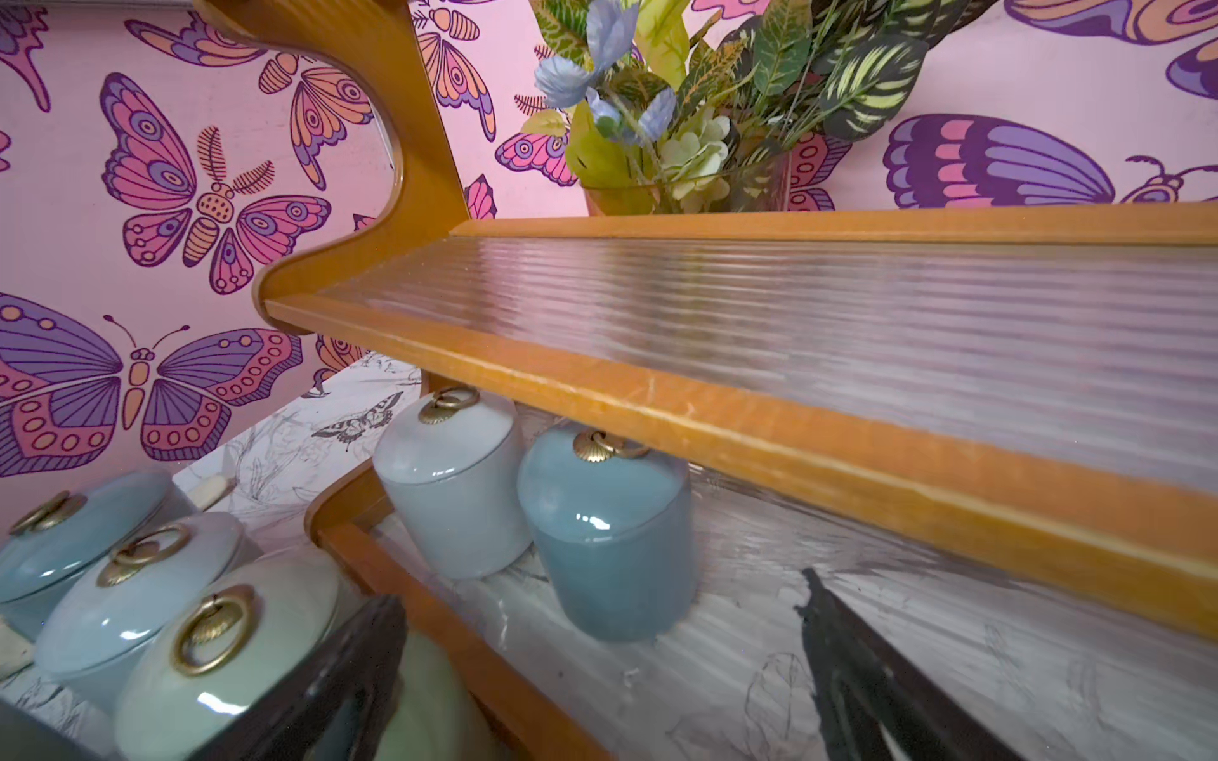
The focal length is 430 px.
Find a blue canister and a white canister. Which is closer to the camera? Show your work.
Blue canister: at (602, 489), depth ≈ 16.8 cm
White canister: at (450, 450), depth ≈ 20.7 cm
Comparison: 16.8 < 20.7
Closer: blue canister
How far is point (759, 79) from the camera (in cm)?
33.7
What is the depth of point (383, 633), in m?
0.089
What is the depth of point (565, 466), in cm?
17.7
